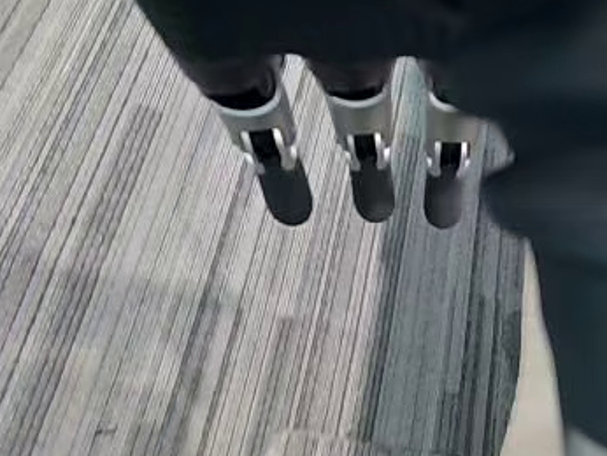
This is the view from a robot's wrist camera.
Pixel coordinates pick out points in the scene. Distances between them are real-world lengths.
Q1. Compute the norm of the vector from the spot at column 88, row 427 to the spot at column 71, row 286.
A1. 12.4 cm

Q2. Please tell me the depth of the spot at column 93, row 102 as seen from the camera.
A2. 59.0 cm

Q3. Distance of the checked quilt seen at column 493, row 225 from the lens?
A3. Not in the image

